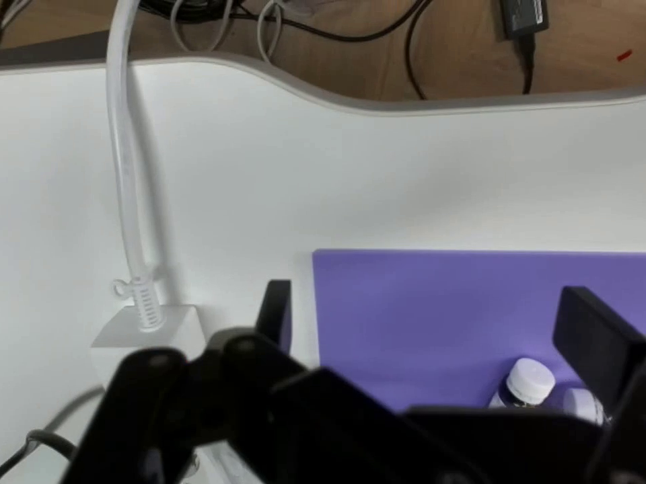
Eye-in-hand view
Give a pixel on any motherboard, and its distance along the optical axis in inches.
I can't tell, because I don't see any motherboard.

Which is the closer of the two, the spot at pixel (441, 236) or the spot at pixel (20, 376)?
The spot at pixel (441, 236).

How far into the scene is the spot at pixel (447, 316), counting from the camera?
10.8 inches.

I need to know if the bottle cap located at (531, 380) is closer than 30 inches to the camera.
Yes.

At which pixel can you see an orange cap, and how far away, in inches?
I can't find the orange cap in this picture.

